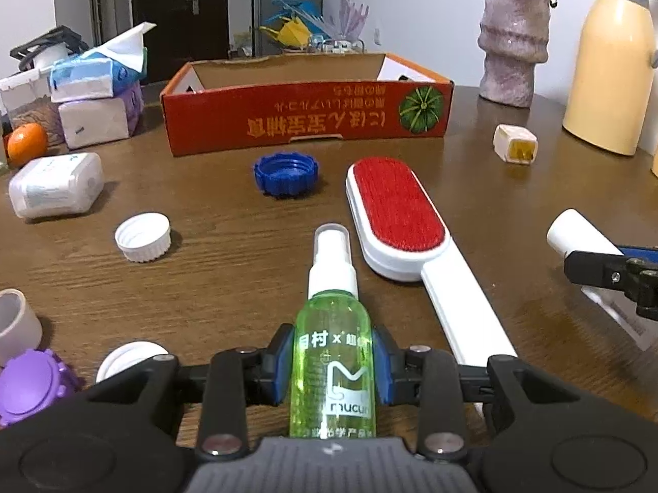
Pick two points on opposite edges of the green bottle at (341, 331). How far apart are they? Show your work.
True size ≈ 2.8 cm
Edge pixels: (295, 331), (370, 331)
Size in the image = 370 - 295 = 75 px
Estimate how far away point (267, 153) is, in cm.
39.2
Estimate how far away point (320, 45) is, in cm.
202.4
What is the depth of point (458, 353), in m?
0.169
